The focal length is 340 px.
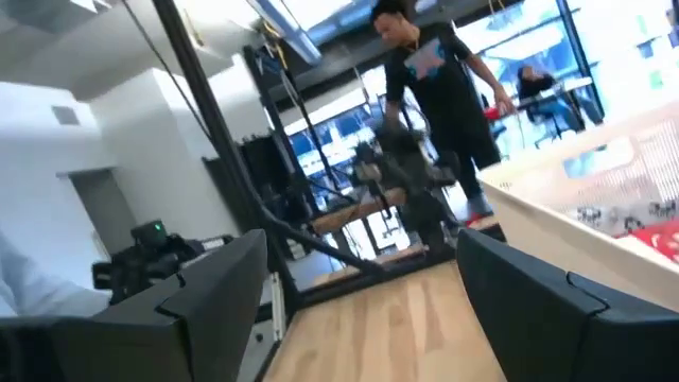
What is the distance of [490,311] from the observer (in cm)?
8.8

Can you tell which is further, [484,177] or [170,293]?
[484,177]

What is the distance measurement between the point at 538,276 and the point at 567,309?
1.0cm

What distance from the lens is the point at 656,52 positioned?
3.865 metres

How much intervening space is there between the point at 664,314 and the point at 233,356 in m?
0.085

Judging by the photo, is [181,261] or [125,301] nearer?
[125,301]

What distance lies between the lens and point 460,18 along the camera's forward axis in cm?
414.6

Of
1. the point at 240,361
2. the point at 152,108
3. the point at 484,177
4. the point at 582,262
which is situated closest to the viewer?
the point at 240,361

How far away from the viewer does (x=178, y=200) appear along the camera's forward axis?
12.887 ft

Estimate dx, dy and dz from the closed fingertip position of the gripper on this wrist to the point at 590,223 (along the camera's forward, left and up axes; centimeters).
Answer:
(32.8, -31.3, -2.1)

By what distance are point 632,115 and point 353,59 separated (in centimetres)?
443.0

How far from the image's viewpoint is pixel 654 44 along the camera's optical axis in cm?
386.5

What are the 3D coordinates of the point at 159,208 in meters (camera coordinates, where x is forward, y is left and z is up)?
(3.960, 2.075, -0.186)

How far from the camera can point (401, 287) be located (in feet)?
2.364

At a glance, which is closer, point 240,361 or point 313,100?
point 240,361

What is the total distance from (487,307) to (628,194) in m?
0.468

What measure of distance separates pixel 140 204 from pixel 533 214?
4.452 meters

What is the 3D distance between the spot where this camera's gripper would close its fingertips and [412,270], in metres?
0.697

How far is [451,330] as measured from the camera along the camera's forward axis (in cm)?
51.6

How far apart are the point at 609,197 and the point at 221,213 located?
385.0cm

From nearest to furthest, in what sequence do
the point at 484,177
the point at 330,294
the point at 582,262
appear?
the point at 582,262, the point at 484,177, the point at 330,294

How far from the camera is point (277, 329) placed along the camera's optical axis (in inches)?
29.28

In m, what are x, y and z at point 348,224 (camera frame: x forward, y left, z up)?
(1.823, -0.051, -0.169)

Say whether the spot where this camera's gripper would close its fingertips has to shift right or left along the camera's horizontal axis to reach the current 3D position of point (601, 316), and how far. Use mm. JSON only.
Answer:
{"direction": "right", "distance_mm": 34}

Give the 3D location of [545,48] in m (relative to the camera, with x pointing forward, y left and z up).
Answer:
(4.049, -2.464, 1.715)

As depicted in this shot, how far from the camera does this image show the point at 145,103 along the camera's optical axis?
3.878m

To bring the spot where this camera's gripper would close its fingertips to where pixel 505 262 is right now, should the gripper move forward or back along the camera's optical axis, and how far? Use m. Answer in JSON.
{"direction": "back", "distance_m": 0.028}
